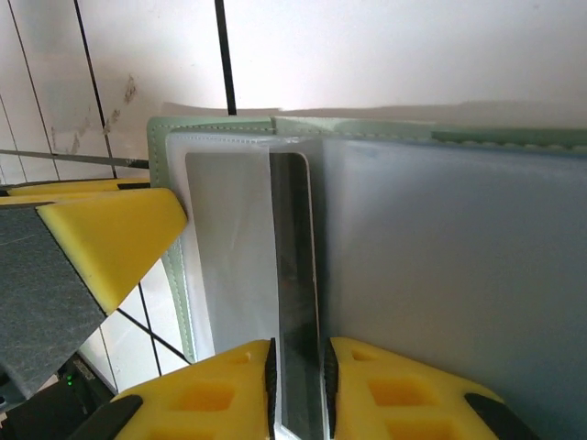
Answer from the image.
Estimate the camera's range to the point @ column 293, row 275. (Unit: inches) Round it. Answer in a sentence.
That's 4 inches.

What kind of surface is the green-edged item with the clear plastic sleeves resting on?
It is resting on a white tiled surface with dark lines.

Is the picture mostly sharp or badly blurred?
Mostly sharp

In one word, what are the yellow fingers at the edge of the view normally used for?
Gripping

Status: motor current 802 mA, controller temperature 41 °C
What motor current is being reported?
802 mA

